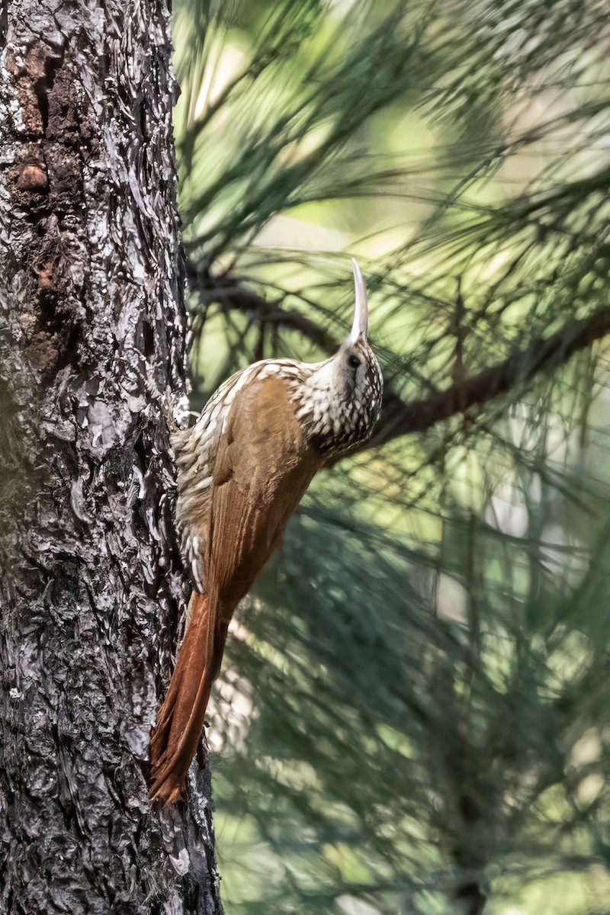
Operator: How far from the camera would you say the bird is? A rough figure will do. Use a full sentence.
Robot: The distance from the camera to the bird is 19 in.
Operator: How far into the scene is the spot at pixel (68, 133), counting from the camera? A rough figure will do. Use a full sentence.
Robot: The z-distance from the camera to the spot at pixel (68, 133) is 17 in.
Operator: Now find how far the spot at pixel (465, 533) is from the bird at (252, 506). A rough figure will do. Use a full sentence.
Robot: The spot at pixel (465, 533) lies at a distance from the bird at (252, 506) of about 4 in.
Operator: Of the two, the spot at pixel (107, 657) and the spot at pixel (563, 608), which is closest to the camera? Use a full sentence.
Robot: From the camera's viewpoint, the closer of the spot at pixel (107, 657) and the spot at pixel (563, 608) is the spot at pixel (107, 657).
